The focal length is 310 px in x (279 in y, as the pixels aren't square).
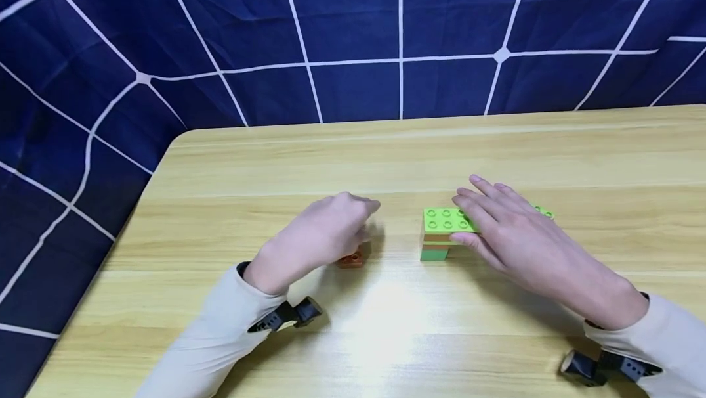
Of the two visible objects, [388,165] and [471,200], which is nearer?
[471,200]

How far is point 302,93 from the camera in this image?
56.2cm

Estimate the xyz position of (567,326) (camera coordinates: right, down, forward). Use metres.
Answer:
(0.240, 0.159, 0.334)

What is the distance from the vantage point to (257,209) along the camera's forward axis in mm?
481

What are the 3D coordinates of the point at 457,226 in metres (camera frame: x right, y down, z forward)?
(0.112, 0.033, 0.323)

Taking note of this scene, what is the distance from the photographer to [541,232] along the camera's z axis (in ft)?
0.885

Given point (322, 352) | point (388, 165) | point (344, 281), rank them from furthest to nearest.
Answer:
point (388, 165) > point (344, 281) > point (322, 352)

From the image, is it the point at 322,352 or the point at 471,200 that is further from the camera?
the point at 322,352

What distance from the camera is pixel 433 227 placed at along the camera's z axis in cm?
32.5

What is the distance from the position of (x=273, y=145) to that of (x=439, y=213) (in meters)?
0.352

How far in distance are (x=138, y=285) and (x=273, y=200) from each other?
22.2 centimetres

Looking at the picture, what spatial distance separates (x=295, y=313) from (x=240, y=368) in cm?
12.9

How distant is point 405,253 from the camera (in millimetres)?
417

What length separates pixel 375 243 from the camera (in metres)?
0.432

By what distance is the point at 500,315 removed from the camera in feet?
1.150

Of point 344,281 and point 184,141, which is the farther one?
point 184,141

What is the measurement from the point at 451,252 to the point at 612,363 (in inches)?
7.47

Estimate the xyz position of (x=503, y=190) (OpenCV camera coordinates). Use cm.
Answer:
(16.7, -1.1, 33.4)

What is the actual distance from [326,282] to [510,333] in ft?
0.747

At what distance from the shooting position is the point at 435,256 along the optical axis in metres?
0.383

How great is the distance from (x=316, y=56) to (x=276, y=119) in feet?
0.519

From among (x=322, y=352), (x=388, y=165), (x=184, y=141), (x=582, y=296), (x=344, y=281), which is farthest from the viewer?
(x=184, y=141)

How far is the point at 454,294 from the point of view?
0.370 meters
